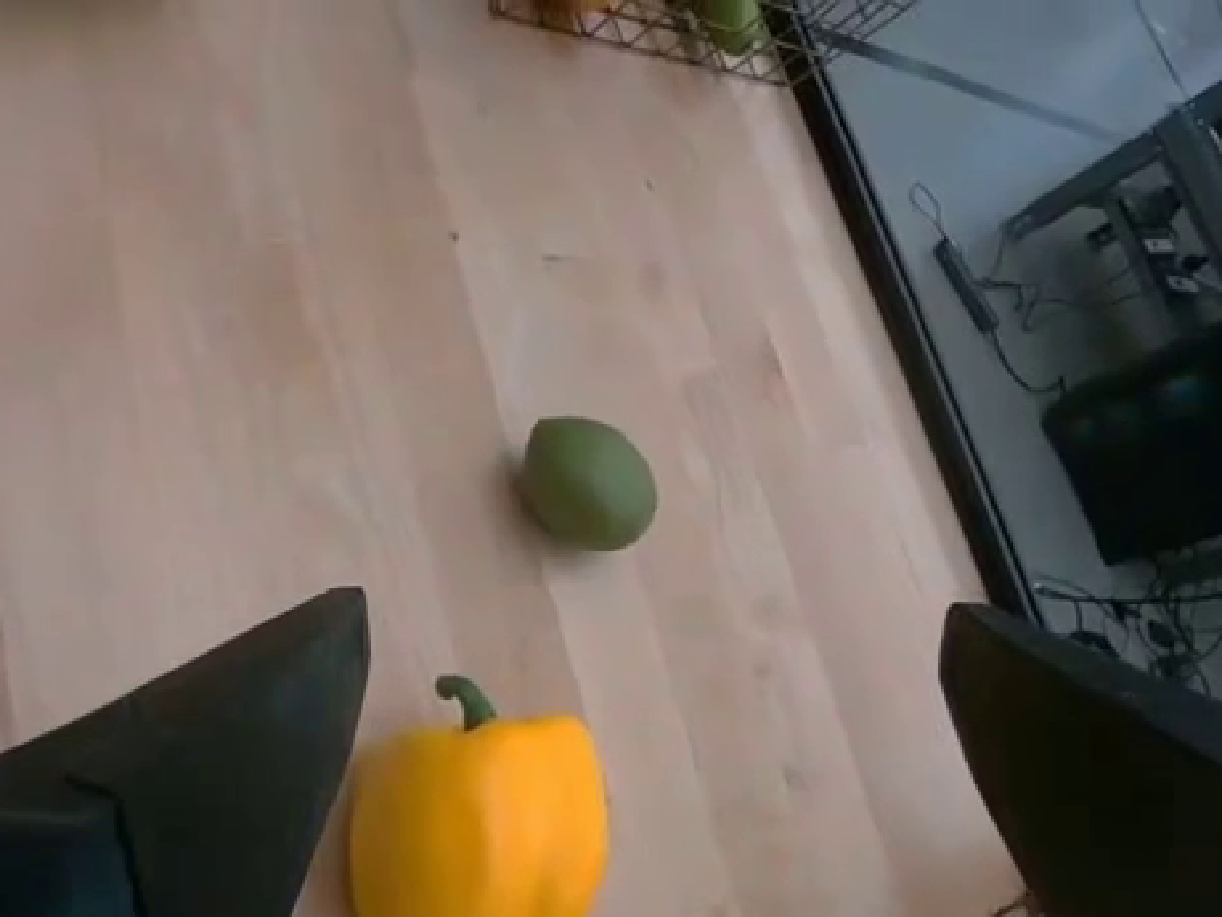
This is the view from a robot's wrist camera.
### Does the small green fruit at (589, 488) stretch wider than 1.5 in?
Yes.

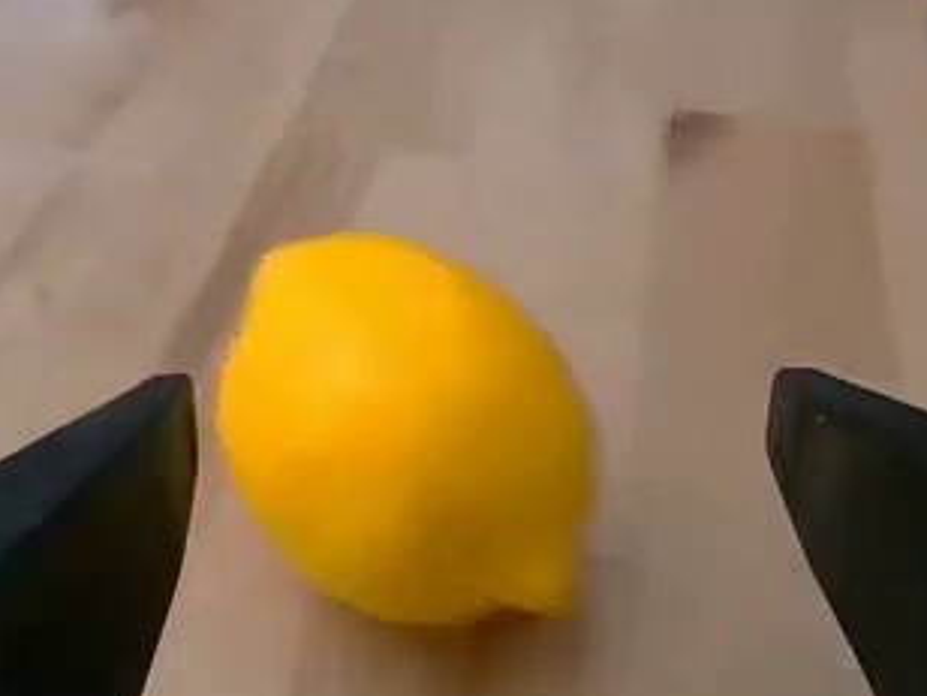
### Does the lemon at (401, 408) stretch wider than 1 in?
Yes.

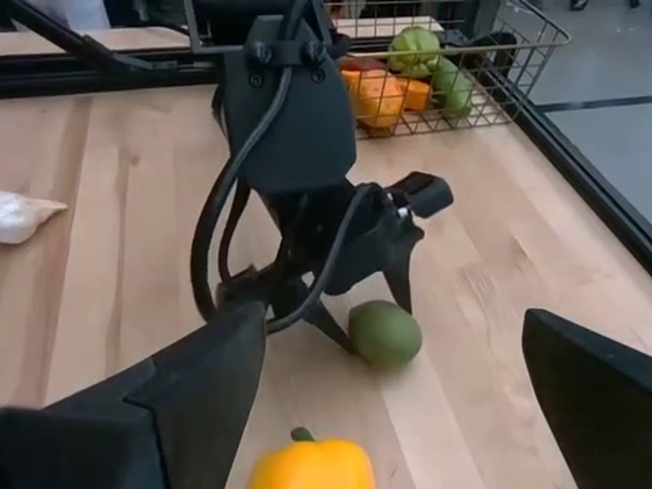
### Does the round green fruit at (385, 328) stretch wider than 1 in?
Yes.

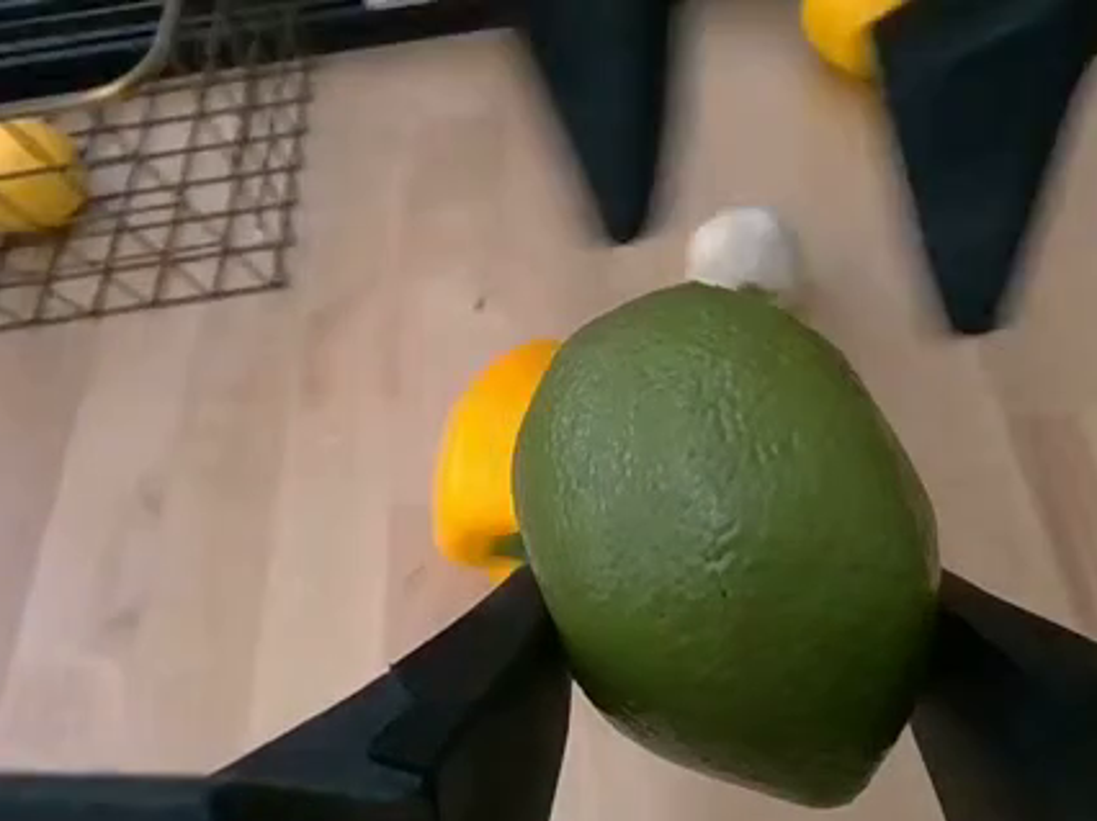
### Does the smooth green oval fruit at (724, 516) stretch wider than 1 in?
Yes.

